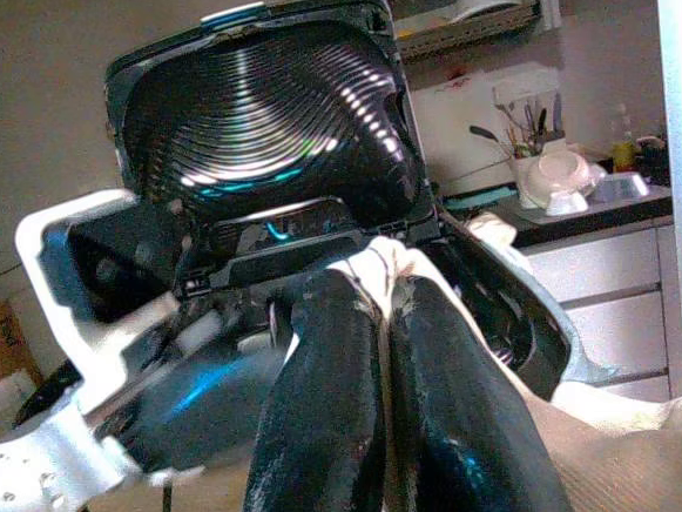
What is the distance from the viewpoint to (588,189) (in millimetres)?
1100

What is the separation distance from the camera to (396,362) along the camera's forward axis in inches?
2.96

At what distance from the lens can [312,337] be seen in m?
0.07

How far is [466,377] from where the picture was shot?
0.07 metres

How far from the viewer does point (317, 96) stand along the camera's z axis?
71.5 centimetres

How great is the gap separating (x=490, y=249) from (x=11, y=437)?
0.52 metres

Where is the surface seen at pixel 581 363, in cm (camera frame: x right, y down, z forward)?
(21.6, 9.7, 42.6)

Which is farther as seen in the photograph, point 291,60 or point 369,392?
point 291,60

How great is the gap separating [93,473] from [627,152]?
149.0 cm

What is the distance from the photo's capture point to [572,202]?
1.07 m

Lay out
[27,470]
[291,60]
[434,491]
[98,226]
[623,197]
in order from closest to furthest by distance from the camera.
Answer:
[434,491], [98,226], [27,470], [291,60], [623,197]

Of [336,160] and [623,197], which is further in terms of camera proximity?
[623,197]

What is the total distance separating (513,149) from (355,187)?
88.1 centimetres

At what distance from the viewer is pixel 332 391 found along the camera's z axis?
0.200 ft

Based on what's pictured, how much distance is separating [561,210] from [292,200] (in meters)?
0.67

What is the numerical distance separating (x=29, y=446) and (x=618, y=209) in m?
1.10

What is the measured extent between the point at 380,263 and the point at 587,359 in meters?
0.41

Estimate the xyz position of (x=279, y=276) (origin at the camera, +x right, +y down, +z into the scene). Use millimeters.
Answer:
(-103, 35, 794)

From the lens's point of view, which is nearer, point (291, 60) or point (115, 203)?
point (115, 203)

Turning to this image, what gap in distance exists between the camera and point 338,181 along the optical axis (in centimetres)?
73.5

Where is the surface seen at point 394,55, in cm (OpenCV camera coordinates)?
(8.3, -30.8, 72.0)

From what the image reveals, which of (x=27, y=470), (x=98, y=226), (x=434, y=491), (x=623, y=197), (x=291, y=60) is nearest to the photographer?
(x=434, y=491)

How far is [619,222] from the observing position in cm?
100.6
